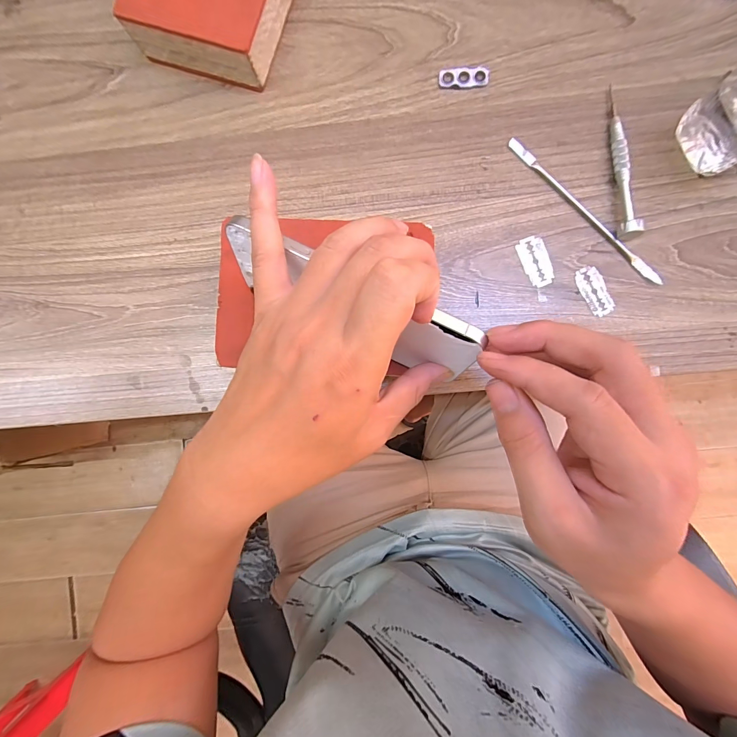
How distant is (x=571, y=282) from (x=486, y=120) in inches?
6.20

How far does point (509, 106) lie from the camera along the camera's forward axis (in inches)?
11.82

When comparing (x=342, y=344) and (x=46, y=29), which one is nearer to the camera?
(x=342, y=344)

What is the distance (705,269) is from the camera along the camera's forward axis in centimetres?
28.9

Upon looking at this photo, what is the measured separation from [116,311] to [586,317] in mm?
407

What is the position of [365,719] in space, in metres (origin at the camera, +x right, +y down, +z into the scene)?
(-0.002, 0.210, 0.210)

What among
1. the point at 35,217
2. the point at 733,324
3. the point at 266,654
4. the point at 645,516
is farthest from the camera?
the point at 266,654

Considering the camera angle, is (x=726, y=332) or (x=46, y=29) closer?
(x=726, y=332)

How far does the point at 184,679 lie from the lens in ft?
0.833

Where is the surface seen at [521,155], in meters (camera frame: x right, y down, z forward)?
(0.129, -0.180, 0.296)

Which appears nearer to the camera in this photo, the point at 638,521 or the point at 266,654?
the point at 638,521

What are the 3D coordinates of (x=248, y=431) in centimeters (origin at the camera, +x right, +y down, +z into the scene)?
(-5.9, 3.1, 17.2)

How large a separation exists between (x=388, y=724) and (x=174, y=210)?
408 mm

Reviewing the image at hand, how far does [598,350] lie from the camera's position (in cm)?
16.2

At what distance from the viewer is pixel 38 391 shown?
12.23 inches

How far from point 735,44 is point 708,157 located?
104 mm

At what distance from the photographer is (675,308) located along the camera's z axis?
290 mm

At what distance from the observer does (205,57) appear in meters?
0.292

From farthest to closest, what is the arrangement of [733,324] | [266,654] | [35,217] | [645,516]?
[266,654]
[35,217]
[733,324]
[645,516]

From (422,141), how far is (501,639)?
0.401 meters

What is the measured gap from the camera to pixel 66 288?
314 millimetres

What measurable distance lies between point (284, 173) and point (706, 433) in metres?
1.360

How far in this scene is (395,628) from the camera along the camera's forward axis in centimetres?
26.5
